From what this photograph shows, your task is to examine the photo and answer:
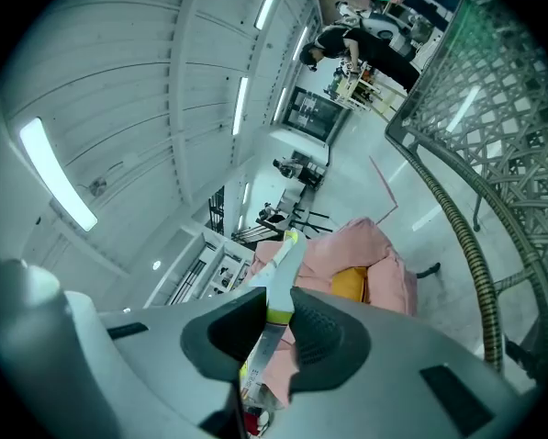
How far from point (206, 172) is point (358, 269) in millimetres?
3013

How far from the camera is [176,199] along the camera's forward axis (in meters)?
2.158

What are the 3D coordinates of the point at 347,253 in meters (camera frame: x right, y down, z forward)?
(0.321, 0.152, 0.551)

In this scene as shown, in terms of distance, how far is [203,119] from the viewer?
2024 mm

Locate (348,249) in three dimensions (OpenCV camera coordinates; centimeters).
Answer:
(32.0, 12.9, 54.2)

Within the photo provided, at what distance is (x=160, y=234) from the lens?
1.990 metres

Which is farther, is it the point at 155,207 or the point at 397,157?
the point at 155,207

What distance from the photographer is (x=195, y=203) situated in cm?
262.2

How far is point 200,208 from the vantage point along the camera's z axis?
111.92 inches

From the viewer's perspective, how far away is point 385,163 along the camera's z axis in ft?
4.542

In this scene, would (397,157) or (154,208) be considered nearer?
(397,157)

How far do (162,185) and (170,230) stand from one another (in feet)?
2.701

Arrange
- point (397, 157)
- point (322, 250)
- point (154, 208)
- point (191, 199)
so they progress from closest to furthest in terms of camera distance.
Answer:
point (322, 250), point (397, 157), point (154, 208), point (191, 199)

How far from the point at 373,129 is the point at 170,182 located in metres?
3.617

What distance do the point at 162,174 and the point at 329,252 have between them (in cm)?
240.5

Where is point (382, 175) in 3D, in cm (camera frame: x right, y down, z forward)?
(137.9, -56.4, 144.3)

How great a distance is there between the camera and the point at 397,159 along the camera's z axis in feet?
3.744

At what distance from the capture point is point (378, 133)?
1.666 metres

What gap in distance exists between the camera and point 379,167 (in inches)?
60.59

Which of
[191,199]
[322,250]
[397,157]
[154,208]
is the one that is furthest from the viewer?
[191,199]

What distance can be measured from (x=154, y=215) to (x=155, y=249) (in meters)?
0.613

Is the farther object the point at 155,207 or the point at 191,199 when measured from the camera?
the point at 191,199

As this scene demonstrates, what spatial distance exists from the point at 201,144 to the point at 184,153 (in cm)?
50.5
